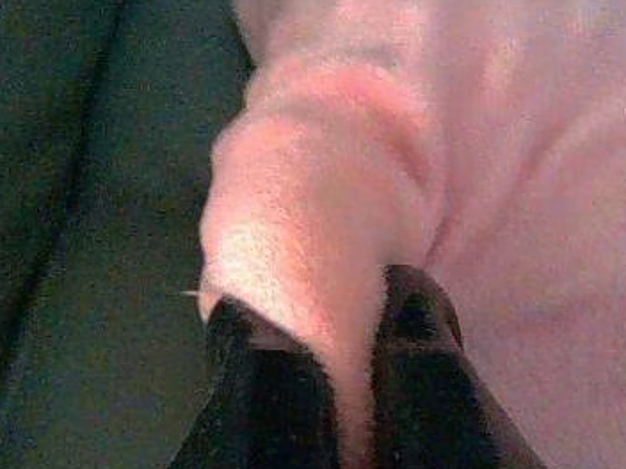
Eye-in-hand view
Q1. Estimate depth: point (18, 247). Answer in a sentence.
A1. The scene depth at point (18, 247) is 21.7 cm.

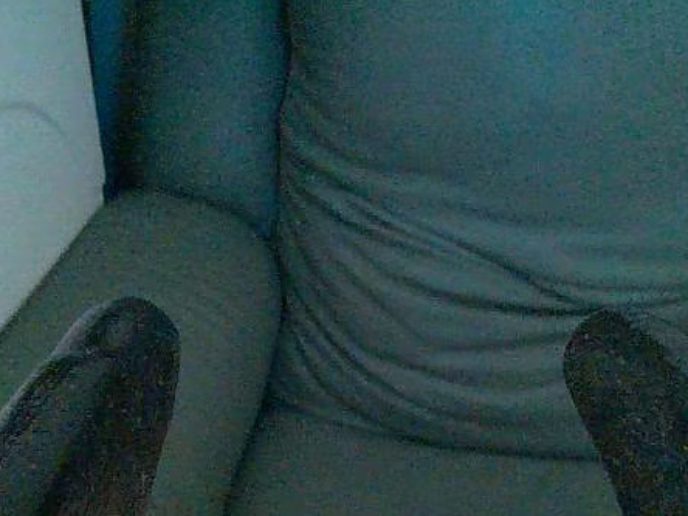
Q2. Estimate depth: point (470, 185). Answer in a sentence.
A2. The scene depth at point (470, 185) is 54.0 cm.

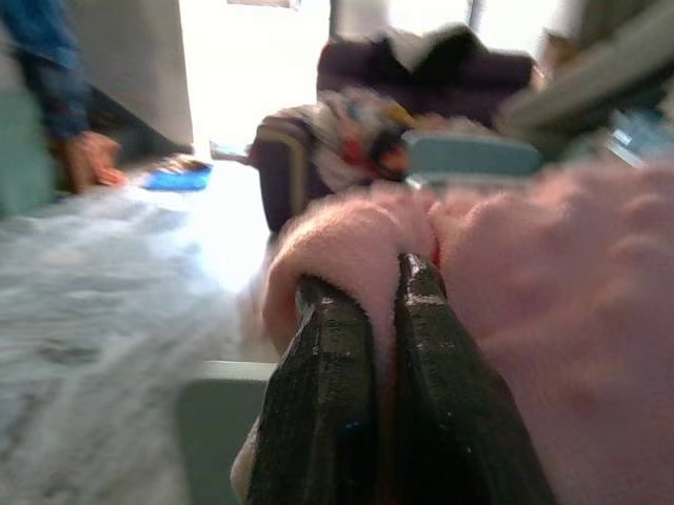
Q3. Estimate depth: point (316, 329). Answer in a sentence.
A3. The scene depth at point (316, 329) is 6.7 cm.

